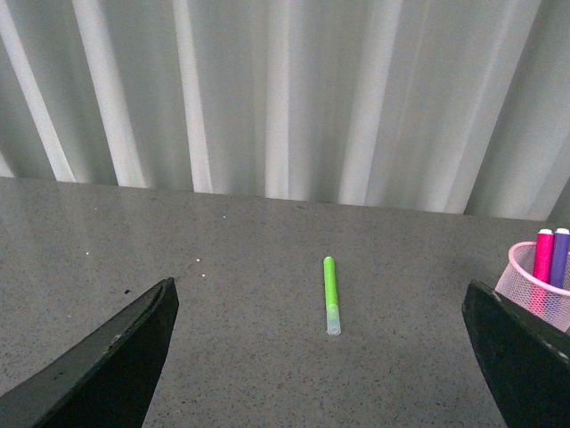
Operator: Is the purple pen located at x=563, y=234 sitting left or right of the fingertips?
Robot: I'd say right.
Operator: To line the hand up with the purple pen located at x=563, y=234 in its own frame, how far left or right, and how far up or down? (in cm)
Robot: The gripper should go 31.4 cm right and 14.9 cm down.
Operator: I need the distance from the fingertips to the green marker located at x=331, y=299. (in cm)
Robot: It measures 36.7 cm.
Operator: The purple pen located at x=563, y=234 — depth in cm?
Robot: Estimated at 40.8 cm.
